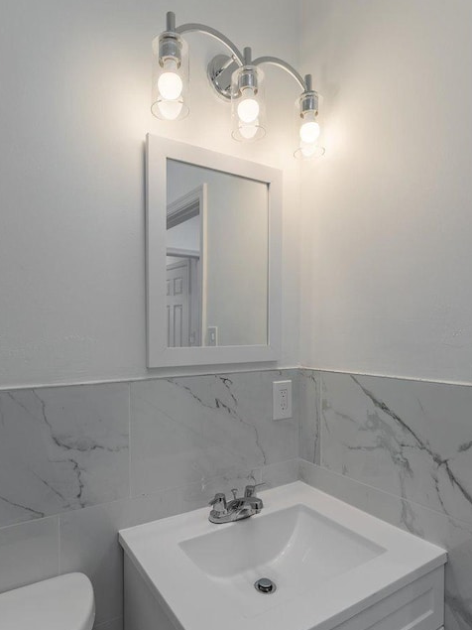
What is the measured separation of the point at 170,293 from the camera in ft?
3.48

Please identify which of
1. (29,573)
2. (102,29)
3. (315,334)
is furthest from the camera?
(315,334)

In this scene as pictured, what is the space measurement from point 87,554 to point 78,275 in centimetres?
69

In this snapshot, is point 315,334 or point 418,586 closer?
point 418,586

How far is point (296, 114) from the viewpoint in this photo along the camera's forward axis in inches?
52.5

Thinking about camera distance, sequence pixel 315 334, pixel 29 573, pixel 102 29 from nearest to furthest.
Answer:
pixel 29 573 → pixel 102 29 → pixel 315 334

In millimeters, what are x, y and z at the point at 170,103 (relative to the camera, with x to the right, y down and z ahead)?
(-167, -519, 982)

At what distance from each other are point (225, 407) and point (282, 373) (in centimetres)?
25

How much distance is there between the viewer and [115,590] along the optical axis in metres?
0.94

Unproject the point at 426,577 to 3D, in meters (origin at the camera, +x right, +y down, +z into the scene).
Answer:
(0.44, 0.62, 0.91)

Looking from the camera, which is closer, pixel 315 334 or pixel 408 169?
pixel 408 169

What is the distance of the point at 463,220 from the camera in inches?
38.4

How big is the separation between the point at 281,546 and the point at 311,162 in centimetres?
122

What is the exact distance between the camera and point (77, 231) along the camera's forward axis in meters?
0.94

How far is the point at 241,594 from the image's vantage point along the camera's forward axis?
36.6 inches

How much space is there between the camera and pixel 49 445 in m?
0.87

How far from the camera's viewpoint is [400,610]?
0.84 metres

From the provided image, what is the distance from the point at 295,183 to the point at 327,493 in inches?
40.9

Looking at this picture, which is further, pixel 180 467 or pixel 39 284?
pixel 180 467

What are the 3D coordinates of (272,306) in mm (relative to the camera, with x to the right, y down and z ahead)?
(114, -25, 1286)

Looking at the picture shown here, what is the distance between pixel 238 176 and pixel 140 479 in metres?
0.93

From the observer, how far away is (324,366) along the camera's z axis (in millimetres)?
1283

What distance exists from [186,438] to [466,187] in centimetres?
94
